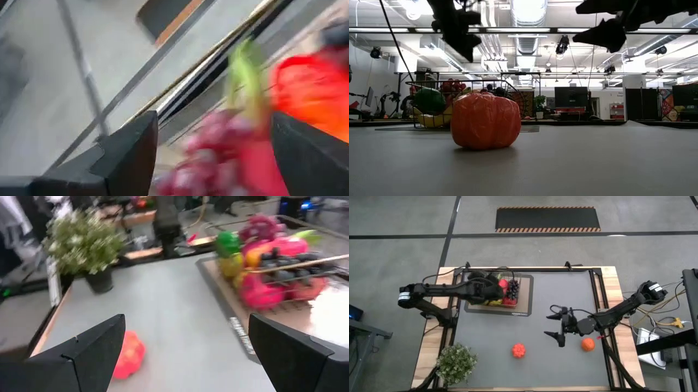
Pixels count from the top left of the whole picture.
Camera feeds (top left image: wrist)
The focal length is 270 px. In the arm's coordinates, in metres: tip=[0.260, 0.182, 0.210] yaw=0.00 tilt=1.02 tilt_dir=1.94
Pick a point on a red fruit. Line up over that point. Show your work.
Red fruit: at (312, 97)
Where the gripper would land: (310, 193)
Offset right in the picture: about 0.033 m
Offset up in the picture: about 0.041 m
Picture right, in the arm's axes = (cos(yaw), sin(yaw)) = (cos(0.00), sin(0.00)) = (1.000, 0.000)
Picture up, in the arm's axes = (-sin(yaw), cos(yaw)) = (0.000, 1.000)
Move = offset right * picture right + offset up * picture up = 0.033 * (1.000, 0.000) + 0.041 * (0.000, 1.000) = (0.033, 0.041) m
New position = tip + move = (0.260, 0.182) + (0.033, 0.041) = (0.293, 0.223) m
Length of the move = sqrt(0.033^2 + 0.041^2) = 0.053 m
Lined up to begin with (within 0.02 m)? 0.053 >= 0.02, so no
